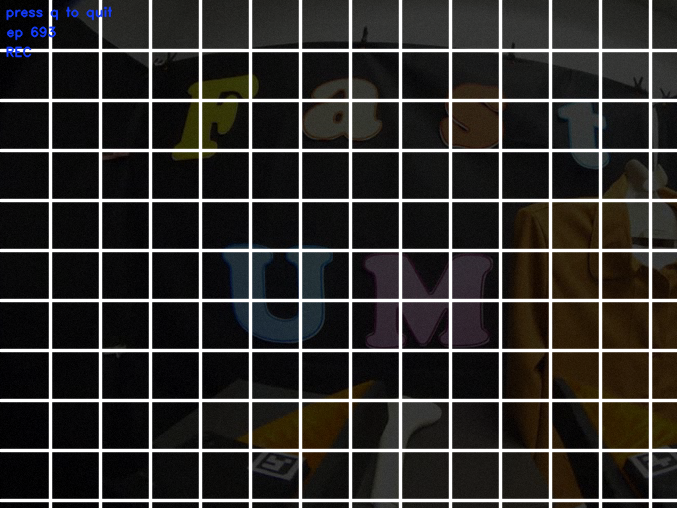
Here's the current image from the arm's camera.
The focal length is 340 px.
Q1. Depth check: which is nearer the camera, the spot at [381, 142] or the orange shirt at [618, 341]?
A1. the orange shirt at [618, 341]

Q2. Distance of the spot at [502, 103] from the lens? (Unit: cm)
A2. 87.5cm

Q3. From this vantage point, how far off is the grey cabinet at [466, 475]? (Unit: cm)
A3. 33.9cm

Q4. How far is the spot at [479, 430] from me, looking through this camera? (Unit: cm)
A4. 44.6cm

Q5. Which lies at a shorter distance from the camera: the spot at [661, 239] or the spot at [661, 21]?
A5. the spot at [661, 239]

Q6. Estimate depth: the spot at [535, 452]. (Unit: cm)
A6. 34.3cm

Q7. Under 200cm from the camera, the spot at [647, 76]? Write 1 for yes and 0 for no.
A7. 1

